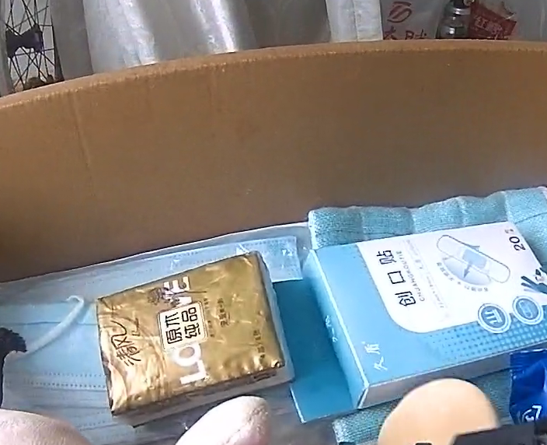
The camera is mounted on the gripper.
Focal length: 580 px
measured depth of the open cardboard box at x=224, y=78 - 0.242m.
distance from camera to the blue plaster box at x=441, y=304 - 0.244m.
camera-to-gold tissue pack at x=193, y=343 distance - 0.232m.
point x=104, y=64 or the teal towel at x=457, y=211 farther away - Point x=104, y=64.
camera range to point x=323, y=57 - 0.243m.
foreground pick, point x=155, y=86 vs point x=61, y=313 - Point x=155, y=86.
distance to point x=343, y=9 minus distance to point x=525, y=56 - 0.503m.
